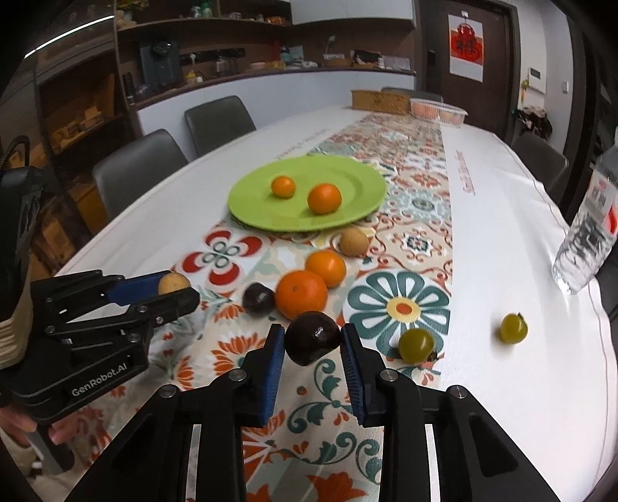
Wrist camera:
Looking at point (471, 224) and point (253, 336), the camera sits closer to point (253, 336).
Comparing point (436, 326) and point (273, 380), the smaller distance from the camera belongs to point (273, 380).
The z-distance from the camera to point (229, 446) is 0.043 metres.
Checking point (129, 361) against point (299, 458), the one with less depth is point (129, 361).
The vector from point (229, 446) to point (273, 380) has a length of 0.037 metres.
